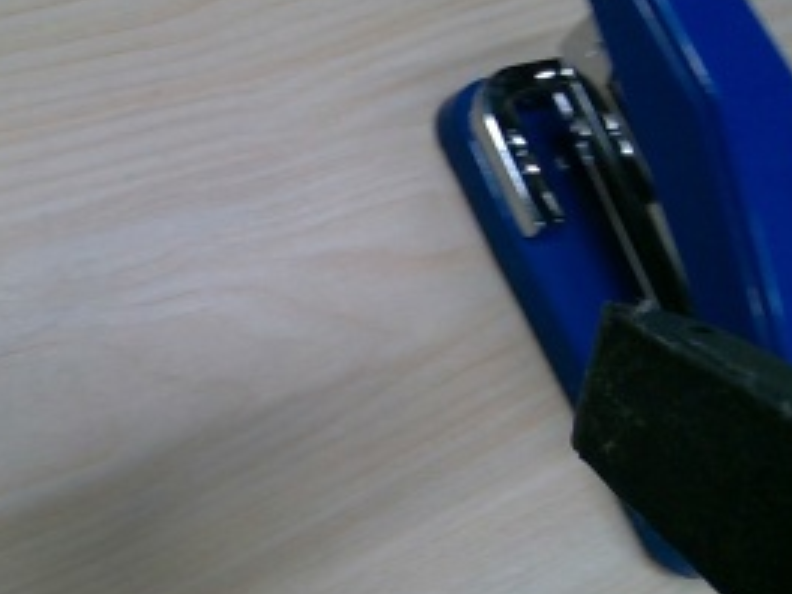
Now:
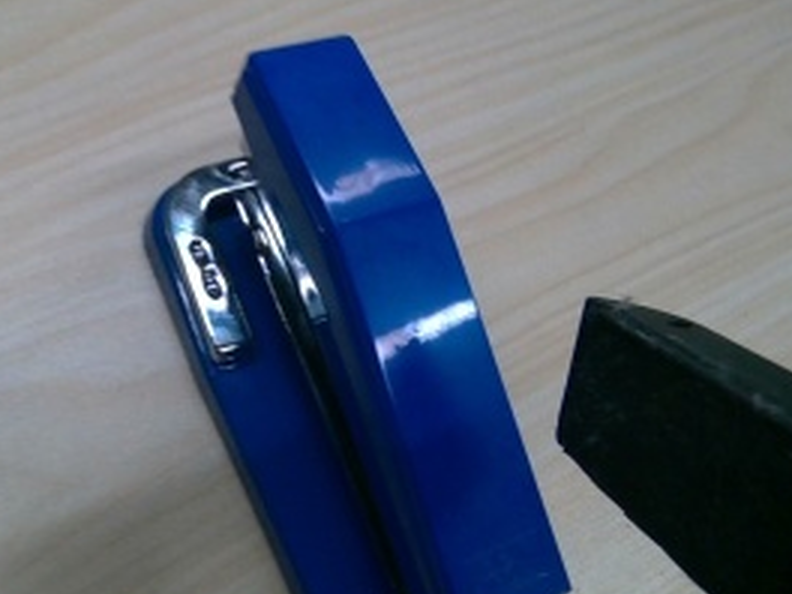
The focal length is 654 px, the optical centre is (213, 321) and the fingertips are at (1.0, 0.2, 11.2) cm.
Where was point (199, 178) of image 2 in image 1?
[507, 76]
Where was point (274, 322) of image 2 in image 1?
[587, 203]
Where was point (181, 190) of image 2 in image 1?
[488, 86]
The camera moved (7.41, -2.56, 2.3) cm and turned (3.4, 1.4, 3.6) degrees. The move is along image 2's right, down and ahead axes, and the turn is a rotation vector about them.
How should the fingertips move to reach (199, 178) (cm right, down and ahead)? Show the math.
Match in image 1: (507, 76)
Lens distortion: small
Without the rotation = (507, 76) rotated by (-3.4, -1.4, -3.6) degrees = (468, 105)
Disparity in x = 468 - 199 = 269 px
Pixels from centre = 468 - 213 = 255 px
Depth = (focal length * move right - pixels from centre * move ahead) / disparity = (654 * 7.41 - 255 * 2.3) / 269 = (4846.14 - 586.5) / 269 = 4259.64 / 269 = 15.8 cm
Right of the camera = (x - centre x) * depth / focal length = (199 - 213) * 15.8 / 654 = -0.3 cm
Down from the camera = (y - centre y) * depth / focal length = (178 - 321) * 15.8 / 654 = -3.5 cm
Offset = (right, down, depth) - fingertips = (-0.3, -3.5, 15.8) - (1.0, 0.2, 11.2) = (-1.3, -3.7, 4.6) cm
Is that point where the fingertips would close? no
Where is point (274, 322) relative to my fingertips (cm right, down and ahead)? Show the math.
Match in image 1: (587, 203)
Lens distortion: small
Without the rotation = (587, 203) rotated by (-3.4, -1.4, -3.6) degrees = (556, 222)
Disparity in x = 556 - 274 = 282 px
Pixels from centre = 556 - 213 = 343 px
Depth = (focal length * move right - pixels from centre * move ahead) / disparity = (654 * 7.41 - 343 * 2.3) / 282 = (4846.14 - 788.9) / 282 = 4057.24 / 282 = 14.4 cm
Right of the camera = (x - centre x) * depth / focal length = (274 - 213) * 14.4 / 654 = 1.3 cm
Down from the camera = (y - centre y) * depth / focal length = (322 - 321) * 14.4 / 654 = 0.0 cm
Offset = (right, down, depth) - fingertips = (1.3, 0.0, 14.4) - (1.0, 0.2, 11.2) = (0.3, -0.2, 3.2) cm
Is that point where the fingertips would close? no
